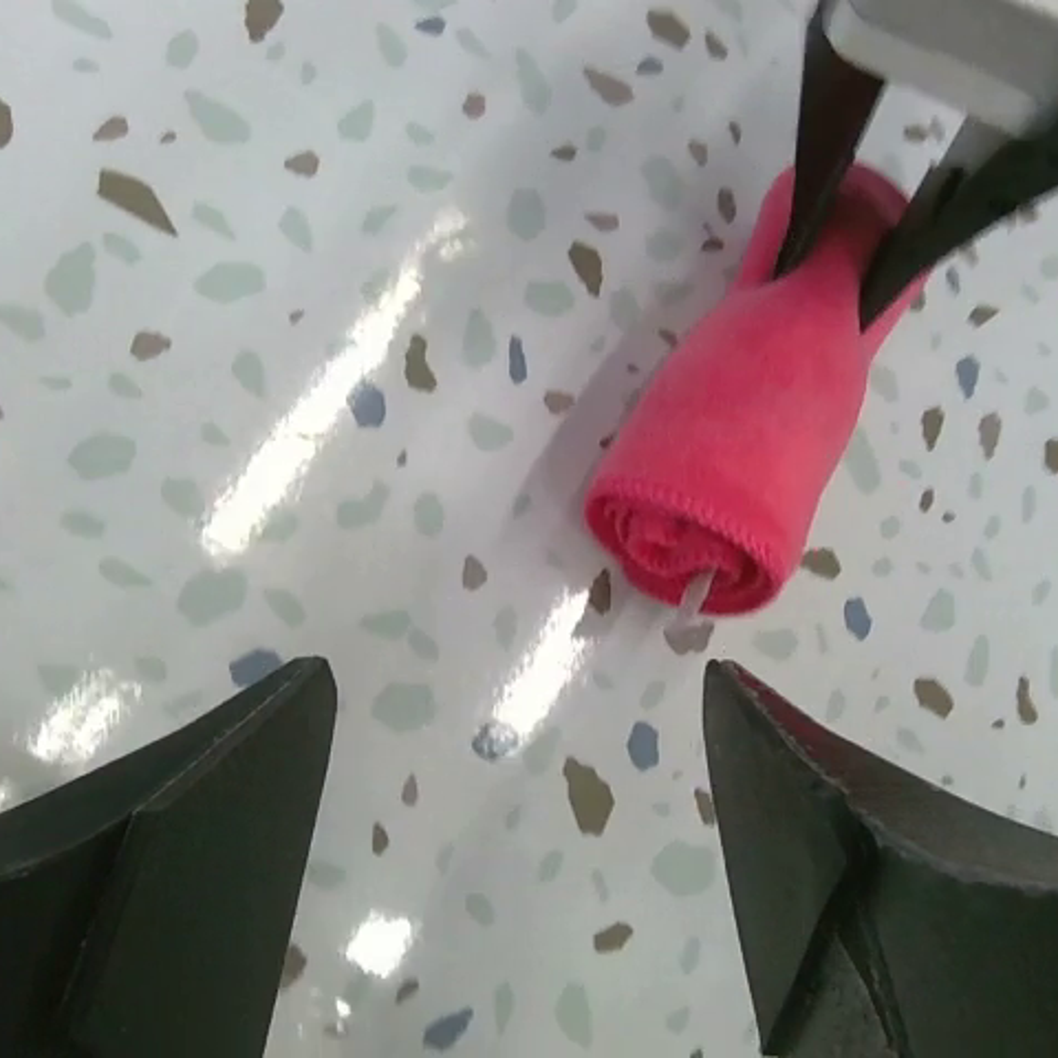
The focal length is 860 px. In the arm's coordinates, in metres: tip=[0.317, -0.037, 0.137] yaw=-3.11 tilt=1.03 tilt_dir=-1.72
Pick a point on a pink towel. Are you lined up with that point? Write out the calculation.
Pink towel: pixel (713, 474)
Going straight down, the gripper lands at: (410, 676)
Offset right in the image ≈ 0.074 m
Offset up in the image ≈ 0.056 m
Image right, in the arm's axes = (cos(yaw), sin(yaw)) = (cos(-3.11), sin(-3.11)) = (-1.000, -0.032)
Image up, in the arm's axes = (-sin(yaw), cos(yaw)) = (0.032, -1.000)
Move = offset right × image right + offset up × image up = 0.074 × (-1.000, -0.032) + 0.056 × (0.032, -1.000) = (-0.072, -0.058) m
New position = tip + move = (0.317, -0.037) + (-0.072, -0.058) = (0.245, -0.095) m
Distance to move = √((-0.072)² + (-0.058)²) = 0.092 m
Lined up (within 0.02 m)? 0.092 ≥ 0.02, so no
